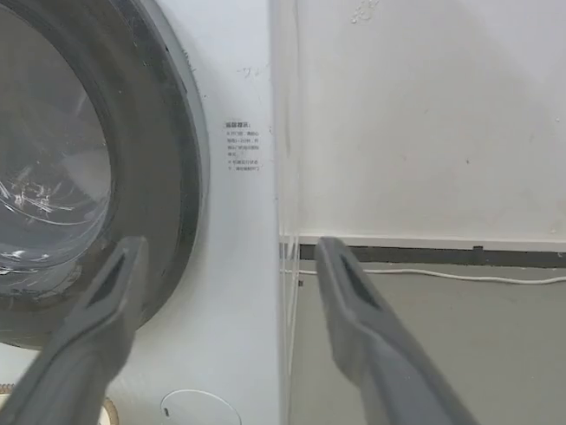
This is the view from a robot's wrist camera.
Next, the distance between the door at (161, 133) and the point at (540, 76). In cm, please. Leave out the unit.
78.8
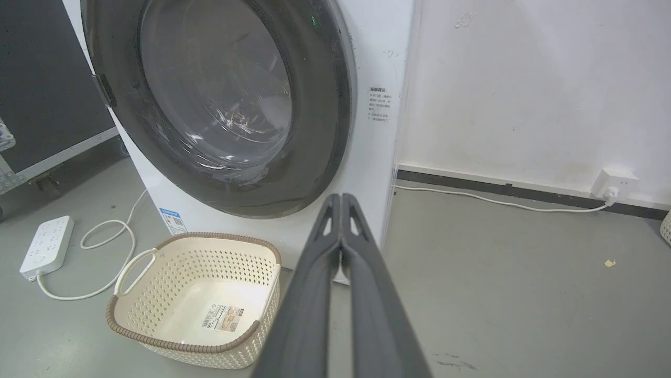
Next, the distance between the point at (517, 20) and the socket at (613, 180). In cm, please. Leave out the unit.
59.4
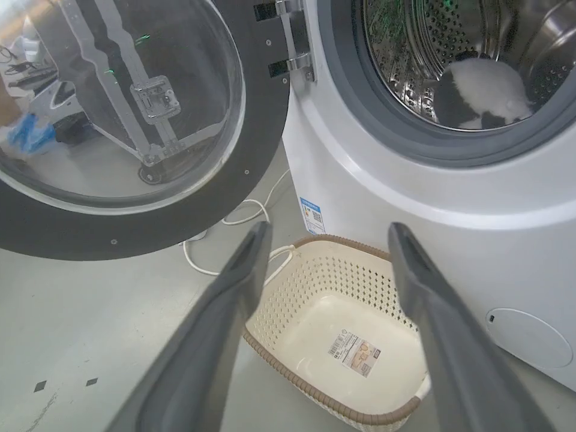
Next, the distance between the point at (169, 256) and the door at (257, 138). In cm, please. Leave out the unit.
54.7
